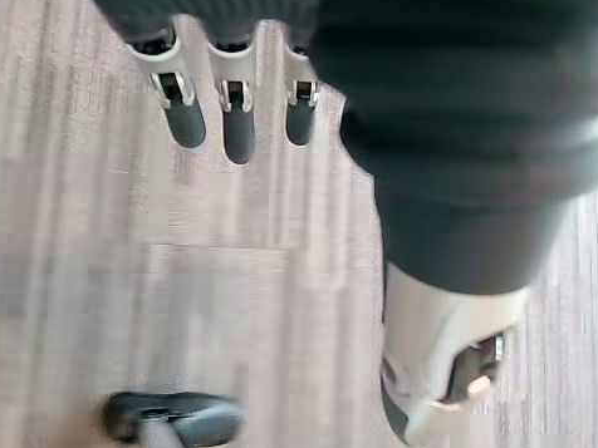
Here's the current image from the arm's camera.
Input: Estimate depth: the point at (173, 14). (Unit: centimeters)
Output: 7.8 centimeters or so.
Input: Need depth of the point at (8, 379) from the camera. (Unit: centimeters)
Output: That's 51.8 centimeters.
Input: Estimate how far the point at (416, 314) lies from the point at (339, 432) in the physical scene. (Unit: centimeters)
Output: 66.9 centimeters
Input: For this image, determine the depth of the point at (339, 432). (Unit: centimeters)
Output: I'd estimate 71.8 centimeters.
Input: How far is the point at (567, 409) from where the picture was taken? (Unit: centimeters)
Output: Its depth is about 97.1 centimeters.
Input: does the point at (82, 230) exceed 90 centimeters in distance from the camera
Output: No
